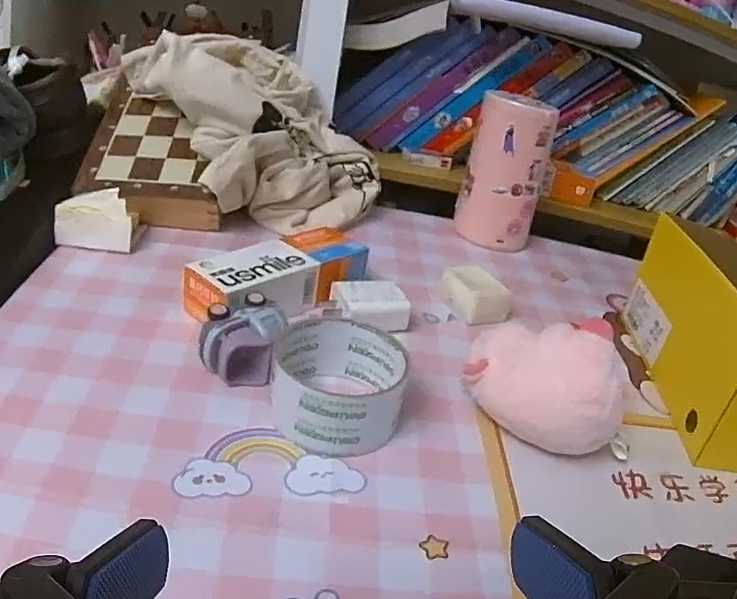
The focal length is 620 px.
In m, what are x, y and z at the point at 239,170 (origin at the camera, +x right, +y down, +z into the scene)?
(-0.115, -0.118, 0.545)

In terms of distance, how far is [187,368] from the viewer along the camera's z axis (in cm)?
39.7

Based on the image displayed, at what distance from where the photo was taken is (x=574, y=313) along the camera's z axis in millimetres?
569

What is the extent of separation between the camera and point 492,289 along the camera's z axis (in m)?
0.51

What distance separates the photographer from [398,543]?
30.3 centimetres

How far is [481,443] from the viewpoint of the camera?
38.2cm

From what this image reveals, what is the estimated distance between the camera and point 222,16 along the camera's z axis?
866 mm

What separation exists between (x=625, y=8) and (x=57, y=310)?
2.280 feet

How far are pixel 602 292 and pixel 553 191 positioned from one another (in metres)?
0.17

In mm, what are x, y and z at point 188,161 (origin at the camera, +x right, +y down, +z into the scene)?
(-172, -136, 571)

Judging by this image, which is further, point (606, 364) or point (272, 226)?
point (272, 226)

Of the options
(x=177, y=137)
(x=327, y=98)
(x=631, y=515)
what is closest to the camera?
(x=631, y=515)

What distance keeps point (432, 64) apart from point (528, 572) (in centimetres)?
69.9

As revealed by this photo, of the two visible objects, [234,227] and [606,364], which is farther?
[234,227]

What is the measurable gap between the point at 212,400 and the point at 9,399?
13.3 centimetres

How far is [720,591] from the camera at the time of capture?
8.3cm

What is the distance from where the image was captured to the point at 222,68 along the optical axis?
55.7cm

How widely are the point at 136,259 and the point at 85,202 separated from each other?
72 millimetres

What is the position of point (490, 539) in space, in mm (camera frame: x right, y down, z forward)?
(67, 129, 314)

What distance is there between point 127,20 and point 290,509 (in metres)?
0.87

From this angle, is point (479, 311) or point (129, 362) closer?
point (129, 362)

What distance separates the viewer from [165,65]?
1.742 ft

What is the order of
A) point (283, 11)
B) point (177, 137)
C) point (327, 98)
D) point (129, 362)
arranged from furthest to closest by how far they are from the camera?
point (283, 11) > point (327, 98) > point (177, 137) > point (129, 362)
